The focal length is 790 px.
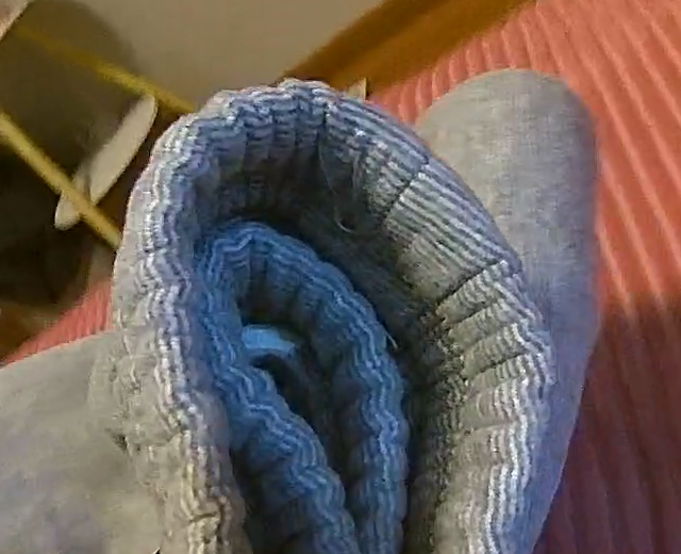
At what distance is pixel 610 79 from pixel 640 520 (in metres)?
0.238

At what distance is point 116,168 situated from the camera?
2.040m

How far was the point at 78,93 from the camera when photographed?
224.5 centimetres

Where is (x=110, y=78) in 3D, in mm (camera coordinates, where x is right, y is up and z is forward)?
(-646, 570, 2113)

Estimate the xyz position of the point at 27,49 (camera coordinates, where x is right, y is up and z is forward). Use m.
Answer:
(-0.917, 0.686, 2.130)

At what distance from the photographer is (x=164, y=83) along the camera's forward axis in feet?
7.400

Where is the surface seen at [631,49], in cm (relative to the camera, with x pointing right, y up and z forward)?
(15.5, 12.5, 39.1)

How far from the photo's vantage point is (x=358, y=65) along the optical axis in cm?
217.6

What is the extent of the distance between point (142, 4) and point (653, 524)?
7.012 feet

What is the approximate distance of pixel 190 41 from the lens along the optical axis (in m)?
2.162

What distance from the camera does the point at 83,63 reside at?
2.092 metres

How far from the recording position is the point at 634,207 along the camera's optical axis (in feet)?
1.093

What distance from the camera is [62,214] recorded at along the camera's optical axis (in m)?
2.044

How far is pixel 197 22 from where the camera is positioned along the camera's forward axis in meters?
2.128
